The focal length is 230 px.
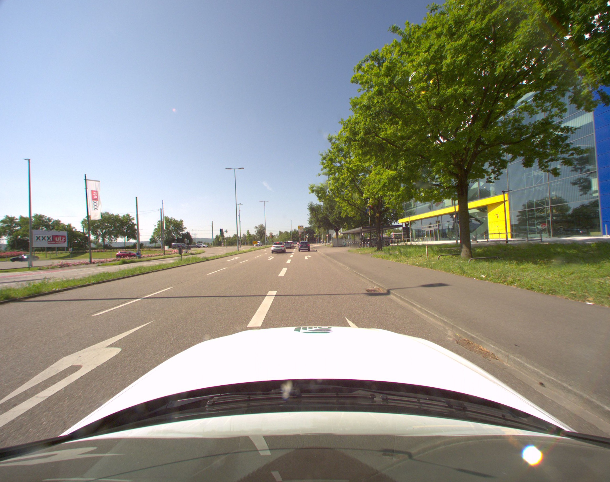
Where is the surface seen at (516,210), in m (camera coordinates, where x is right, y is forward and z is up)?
(22.93, 24.32, 3.24)

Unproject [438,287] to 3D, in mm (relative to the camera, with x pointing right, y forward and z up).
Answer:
(3783, 6408, -1292)

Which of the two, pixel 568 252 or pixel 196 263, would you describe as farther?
pixel 196 263

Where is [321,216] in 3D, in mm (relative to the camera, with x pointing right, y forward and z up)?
(3224, 42828, 4591)

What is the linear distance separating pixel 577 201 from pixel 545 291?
22.9 metres

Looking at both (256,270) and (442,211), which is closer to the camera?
(256,270)

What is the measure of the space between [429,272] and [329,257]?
1149 cm

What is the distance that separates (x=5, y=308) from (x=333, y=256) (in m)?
18.4

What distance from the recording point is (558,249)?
974 cm

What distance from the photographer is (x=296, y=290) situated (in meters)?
7.27

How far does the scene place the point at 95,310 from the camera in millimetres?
5507

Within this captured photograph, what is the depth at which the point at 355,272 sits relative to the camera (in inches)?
414

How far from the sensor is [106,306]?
233 inches

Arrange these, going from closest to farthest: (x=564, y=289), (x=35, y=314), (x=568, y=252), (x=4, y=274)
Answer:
1. (x=564, y=289)
2. (x=35, y=314)
3. (x=568, y=252)
4. (x=4, y=274)

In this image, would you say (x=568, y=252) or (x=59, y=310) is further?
(x=568, y=252)

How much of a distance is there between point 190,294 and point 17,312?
3.52 metres

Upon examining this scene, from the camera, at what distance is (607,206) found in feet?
56.2

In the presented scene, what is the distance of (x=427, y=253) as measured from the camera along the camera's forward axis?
48.1 feet

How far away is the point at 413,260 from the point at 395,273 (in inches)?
173

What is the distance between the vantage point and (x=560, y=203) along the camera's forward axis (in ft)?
66.1

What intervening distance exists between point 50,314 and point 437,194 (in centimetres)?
1497

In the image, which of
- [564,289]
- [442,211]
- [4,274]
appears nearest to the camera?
[564,289]

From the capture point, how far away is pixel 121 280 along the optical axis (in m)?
10.3
